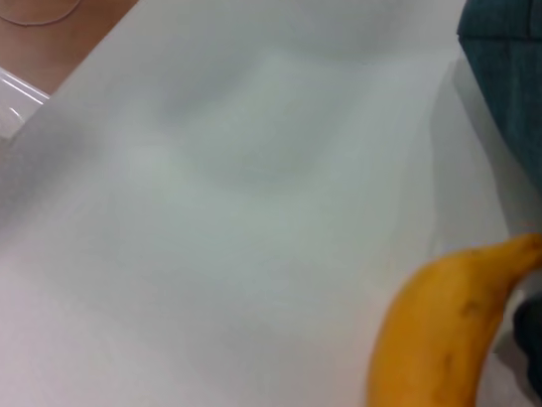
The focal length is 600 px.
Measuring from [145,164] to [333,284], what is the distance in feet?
0.280

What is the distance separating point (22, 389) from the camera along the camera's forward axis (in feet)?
0.668

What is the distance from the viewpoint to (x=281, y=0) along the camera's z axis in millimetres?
267

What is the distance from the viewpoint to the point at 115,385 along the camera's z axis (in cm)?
20.6

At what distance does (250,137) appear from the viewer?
0.243 metres

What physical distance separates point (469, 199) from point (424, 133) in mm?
33

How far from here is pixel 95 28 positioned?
1.030m

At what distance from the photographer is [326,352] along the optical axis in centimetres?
21.5

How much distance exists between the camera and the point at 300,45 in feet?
0.854

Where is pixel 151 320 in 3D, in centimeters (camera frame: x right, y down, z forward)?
(-4.2, 4.1, 21.5)

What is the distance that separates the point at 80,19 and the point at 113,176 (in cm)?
89.0

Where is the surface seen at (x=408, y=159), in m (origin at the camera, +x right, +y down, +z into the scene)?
(0.057, -0.018, 0.247)

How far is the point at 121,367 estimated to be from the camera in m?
0.208

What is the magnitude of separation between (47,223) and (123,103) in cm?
5.5

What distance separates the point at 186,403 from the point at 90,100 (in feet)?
0.395

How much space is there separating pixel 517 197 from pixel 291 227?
0.095 m

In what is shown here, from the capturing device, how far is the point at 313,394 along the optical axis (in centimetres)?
21.0

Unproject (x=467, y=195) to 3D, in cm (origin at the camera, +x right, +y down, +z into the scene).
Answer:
(8.0, -0.3, 24.3)
